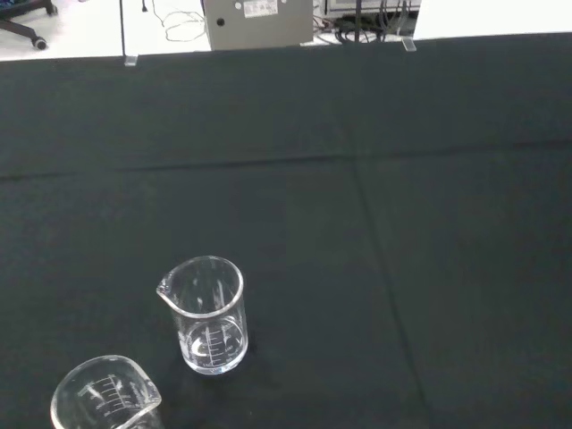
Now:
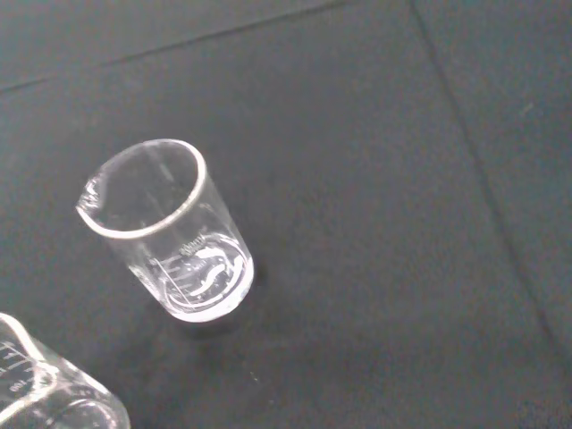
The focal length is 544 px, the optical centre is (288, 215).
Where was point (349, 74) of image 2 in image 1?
[313, 215]
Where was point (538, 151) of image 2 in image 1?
[425, 291]
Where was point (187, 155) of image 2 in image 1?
[229, 269]
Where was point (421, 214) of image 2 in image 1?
[355, 321]
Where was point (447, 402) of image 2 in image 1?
out of view
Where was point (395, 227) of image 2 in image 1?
[339, 327]
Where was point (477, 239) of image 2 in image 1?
[387, 341]
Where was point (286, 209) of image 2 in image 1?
[269, 304]
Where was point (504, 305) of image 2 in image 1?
[398, 383]
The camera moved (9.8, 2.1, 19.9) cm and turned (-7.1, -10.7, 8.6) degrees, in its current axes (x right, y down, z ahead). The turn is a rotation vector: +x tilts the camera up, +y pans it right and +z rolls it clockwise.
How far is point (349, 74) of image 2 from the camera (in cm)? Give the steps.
Match in image 1: (313, 215)
Lens distortion: small
Corrected for the turn = (313, 215) rotated by (7.1, 10.7, -8.6) degrees = (412, 135)
Shift in x = 412 − 349 = 63 px
Pixels from centre = 412 − 288 = 124 px
Depth = (focal length × move right − pixels from centre × move ahead) / shift = (544 × 9.8 − 124 × 19.9) / 63 = (5331.2 − 2467.6) / 63 = 2863.6 / 63 = 45.5 cm
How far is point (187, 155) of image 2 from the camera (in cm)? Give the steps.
Match in image 1: (229, 269)
Lens distortion: small
Corrected for the turn = (229, 269) rotated by (7.1, 10.7, -8.6) degrees = (334, 202)
Shift in x = 334 − 187 = 147 px
Pixels from centre = 334 − 288 = 46 px
Depth = (focal length × move right − pixels from centre × move ahead) / shift = (544 × 9.8 − 46 × 19.9) / 147 = (5331.2 − 915.4) / 147 = 4415.8 / 147 = 30.0 cm
